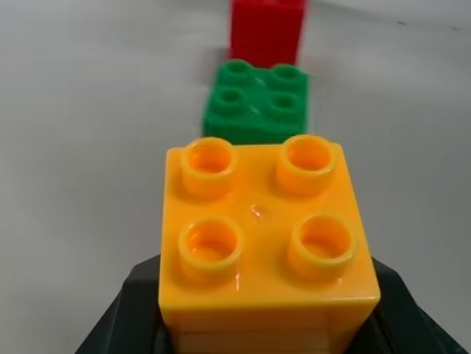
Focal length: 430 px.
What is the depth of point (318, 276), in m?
0.065
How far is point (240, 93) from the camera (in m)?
0.141
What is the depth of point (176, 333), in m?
0.071
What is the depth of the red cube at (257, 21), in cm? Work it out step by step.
Physical size ≈ 3.1 cm
Opposite edges: (231, 20), (303, 23)
Size in the image = √((303 - 231)² + (23 - 20)²) = 72 px
Distance = focal length × physical size / size in the image = 430 × 3.1 / 72 = 18.5 cm
